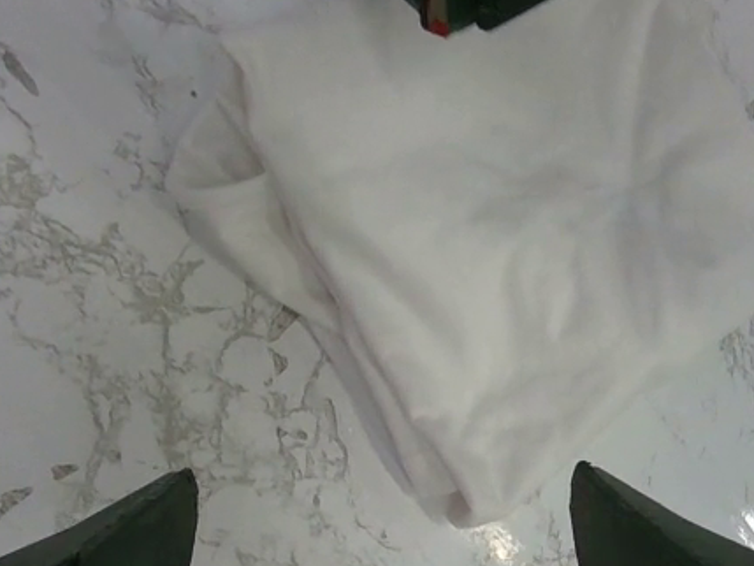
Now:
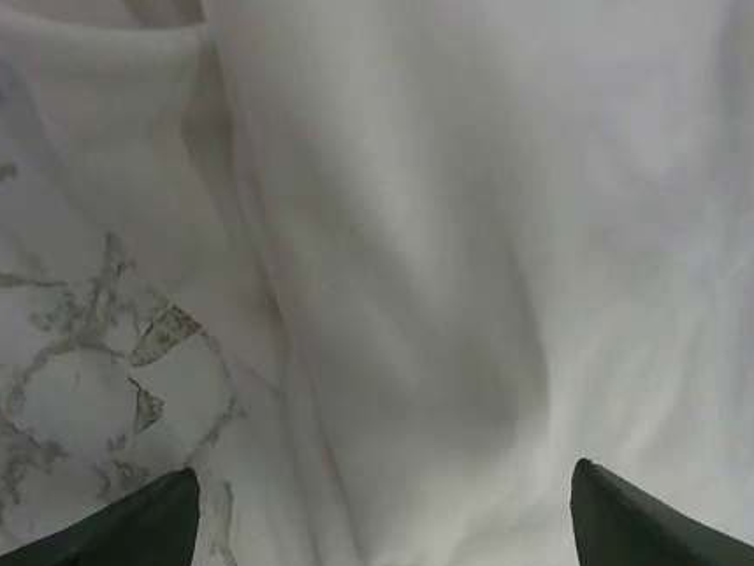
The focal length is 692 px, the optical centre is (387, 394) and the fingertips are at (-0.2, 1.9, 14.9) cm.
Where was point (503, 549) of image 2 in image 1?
[501, 411]
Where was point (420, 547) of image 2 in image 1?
[444, 407]
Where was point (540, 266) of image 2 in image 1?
[452, 234]
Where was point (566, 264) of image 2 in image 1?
[470, 231]
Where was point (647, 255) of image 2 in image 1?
[526, 219]
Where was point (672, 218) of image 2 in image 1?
[539, 198]
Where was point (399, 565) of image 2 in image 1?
[433, 419]
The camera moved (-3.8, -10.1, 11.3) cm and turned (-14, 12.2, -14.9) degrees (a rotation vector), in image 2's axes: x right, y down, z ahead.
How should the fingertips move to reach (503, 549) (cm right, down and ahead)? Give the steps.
In image 1: (501, 411)
Lens distortion: small
Corrected for the turn = (501, 411) rotated by (14, -12.2, 14.9) degrees = (368, 252)
Shift in y = 252 - 549 = -297 px
Pixels from centre = 252 - 394 = -142 px
Depth = (focal length * move down - pixels from centre * move ahead) / shift = (692 * (-10.1) - (-142) * 11.3) / (-297) = (-6989.2 - (-1604.6)) / (-297) = -5384.6 / (-297) = 18.1 cm
Right of the camera = (x - centre x) * depth / focal length = (503 - 387) * 18.1 / 692 = 3.0 cm
Down from the camera = (y - centre y) * depth / focal length = (549 - 394) * 18.1 / 692 = 4.1 cm
Offset = (right, down, depth) - fingertips = (3.0, 4.1, 18.1) - (-0.2, 1.9, 14.9) = (3.2, 2.2, 3.2) cm
Between the fingers? no
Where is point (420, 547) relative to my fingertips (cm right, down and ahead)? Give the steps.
In image 1: (444, 407)
Lens distortion: small
Corrected for the turn = (444, 407) rotated by (14, -12.2, 14.9) degrees = (314, 231)
Shift in y = 231 - 547 = -316 px
Pixels from centre = 231 - 394 = -163 px
Depth = (focal length * move down - pixels from centre * move ahead) / shift = (692 * (-10.1) - (-163) * 11.3) / (-316) = (-6989.2 - (-1841.9)) / (-316) = -5147.3 / (-316) = 16.3 cm
Right of the camera = (x - centre x) * depth / focal length = (420 - 387) * 16.3 / 692 = 0.8 cm
Down from the camera = (y - centre y) * depth / focal length = (547 - 394) * 16.3 / 692 = 3.6 cm
Offset = (right, down, depth) - fingertips = (0.8, 3.6, 16.3) - (-0.2, 1.9, 14.9) = (1.0, 1.7, 1.4) cm
Between the fingers? no
